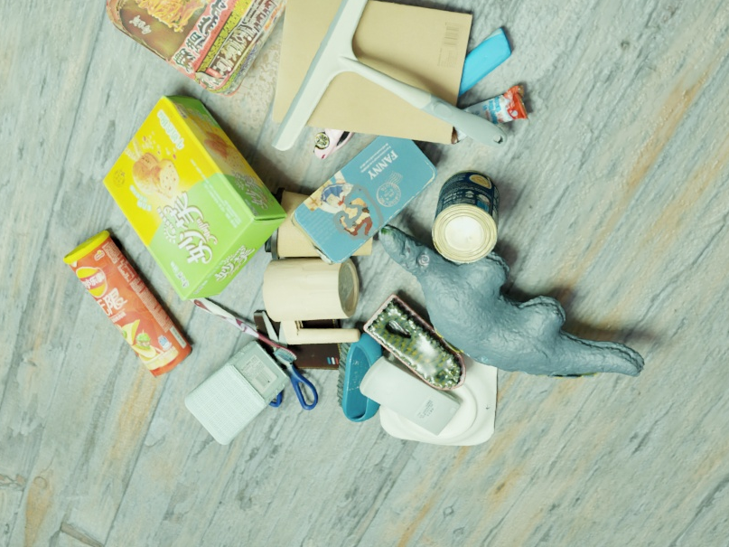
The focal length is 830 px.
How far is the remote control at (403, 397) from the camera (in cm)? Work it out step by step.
Opposite edges: (366, 373), (451, 419)
True size parallel to the image plane ~ 12.8 cm
Apparent size = sqrt((451 - 366)**2 + (419 - 373)**2) = 97 px
Distance from the camera = focal length * true size / apparent size = 830 * 12.8 / 97 = 109.5 cm
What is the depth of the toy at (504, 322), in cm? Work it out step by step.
Opposite edges: (384, 226), (593, 372)
True size parallel to the image plane ~ 31.9 cm
Apparent size = sqrt((593 - 384)**2 + (372 - 226)**2) = 255 px
Distance from the camera = focal length * true size / apparent size = 830 * 31.9 / 255 = 103.8 cm
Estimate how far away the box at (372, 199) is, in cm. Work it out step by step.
Opposite edges: (311, 242), (418, 146)
True size parallel to the image plane ~ 17.1 cm
Apparent size = sqrt((418 - 311)**2 + (242 - 146)**2) = 144 px
Distance from the camera = focal length * true size / apparent size = 830 * 17.1 / 144 = 98.6 cm
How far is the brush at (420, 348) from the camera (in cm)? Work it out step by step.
Opposite edges: (377, 308), (461, 383)
True size parallel to the image plane ~ 14.7 cm
Apparent size = sqrt((461 - 377)**2 + (383 - 308)**2) = 113 px
Distance from the camera = focal length * true size / apparent size = 830 * 14.7 / 113 = 108.0 cm
